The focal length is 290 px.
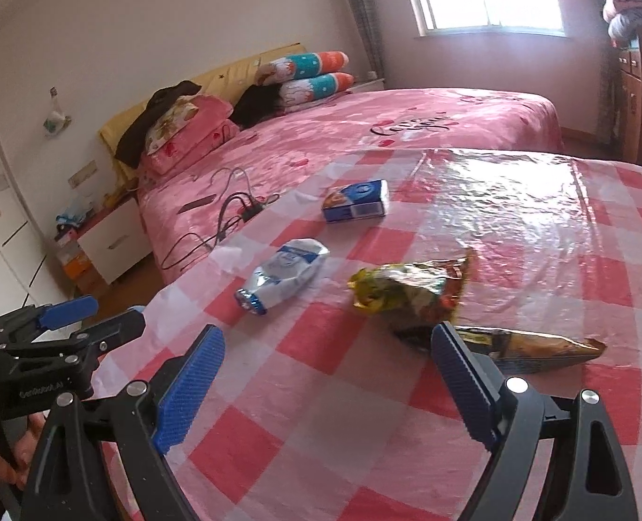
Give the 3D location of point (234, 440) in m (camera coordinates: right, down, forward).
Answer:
(-0.060, 0.124, 0.165)

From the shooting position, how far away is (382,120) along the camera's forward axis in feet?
3.343

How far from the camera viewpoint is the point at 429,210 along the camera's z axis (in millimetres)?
306

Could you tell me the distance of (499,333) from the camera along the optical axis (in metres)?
0.158

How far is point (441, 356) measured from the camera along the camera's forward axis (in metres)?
0.097

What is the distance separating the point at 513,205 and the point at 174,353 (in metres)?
0.386

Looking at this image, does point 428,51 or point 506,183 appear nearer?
point 506,183

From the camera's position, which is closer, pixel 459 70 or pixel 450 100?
pixel 450 100

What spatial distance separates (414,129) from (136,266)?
192.9 cm

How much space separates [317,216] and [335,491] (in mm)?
309

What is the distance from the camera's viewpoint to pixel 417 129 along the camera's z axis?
0.812 meters

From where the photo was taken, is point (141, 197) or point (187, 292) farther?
point (141, 197)

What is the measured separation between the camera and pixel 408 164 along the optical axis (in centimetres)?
41.1

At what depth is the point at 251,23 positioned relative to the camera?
73.35 inches

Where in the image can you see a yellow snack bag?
(410,291)

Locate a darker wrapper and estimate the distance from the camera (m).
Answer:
[539,348], 0.133 m

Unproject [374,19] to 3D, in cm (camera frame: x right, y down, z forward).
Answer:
(51.8, -244.9, 215.3)

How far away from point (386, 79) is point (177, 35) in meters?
2.130

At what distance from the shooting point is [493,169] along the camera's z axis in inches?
13.24
